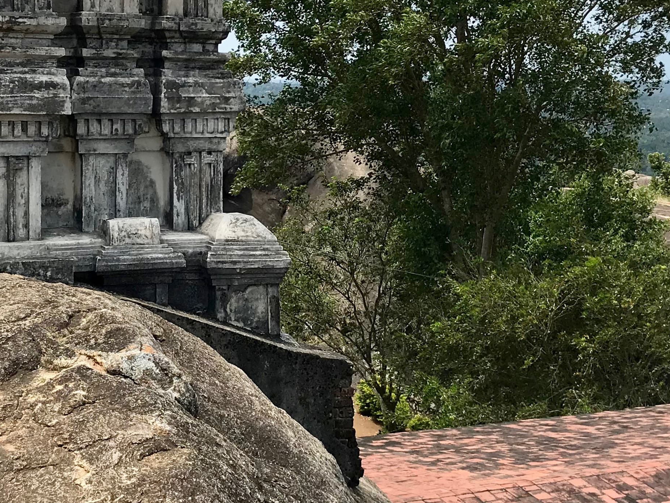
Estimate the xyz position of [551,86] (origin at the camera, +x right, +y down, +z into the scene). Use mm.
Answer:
(3389, -2597, 19238)

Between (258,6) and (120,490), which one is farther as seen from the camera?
(258,6)

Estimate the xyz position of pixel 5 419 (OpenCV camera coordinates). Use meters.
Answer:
(-1.36, 0.69, 4.97)

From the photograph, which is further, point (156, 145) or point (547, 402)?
point (547, 402)

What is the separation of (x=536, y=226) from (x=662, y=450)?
31.5ft

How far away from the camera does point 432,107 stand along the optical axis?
64.5ft

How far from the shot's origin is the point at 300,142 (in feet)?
71.1

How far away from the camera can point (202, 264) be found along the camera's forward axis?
823cm

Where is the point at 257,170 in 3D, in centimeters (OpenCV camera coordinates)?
(-139, -145, 2183)

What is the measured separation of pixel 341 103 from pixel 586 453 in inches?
420

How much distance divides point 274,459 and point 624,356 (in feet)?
36.2

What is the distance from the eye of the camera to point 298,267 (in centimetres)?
2117

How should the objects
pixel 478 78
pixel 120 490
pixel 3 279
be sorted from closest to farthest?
1. pixel 120 490
2. pixel 3 279
3. pixel 478 78

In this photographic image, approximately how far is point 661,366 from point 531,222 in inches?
192

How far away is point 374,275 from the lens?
2200 centimetres

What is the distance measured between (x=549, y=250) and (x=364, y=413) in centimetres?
500

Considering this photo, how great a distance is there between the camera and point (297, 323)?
69.5 feet

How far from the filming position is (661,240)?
2137 centimetres

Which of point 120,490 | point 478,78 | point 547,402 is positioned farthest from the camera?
point 478,78

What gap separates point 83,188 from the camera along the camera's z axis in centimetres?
811

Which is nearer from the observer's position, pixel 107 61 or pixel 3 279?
pixel 3 279

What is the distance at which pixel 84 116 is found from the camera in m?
7.98

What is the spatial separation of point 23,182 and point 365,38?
13.4 m
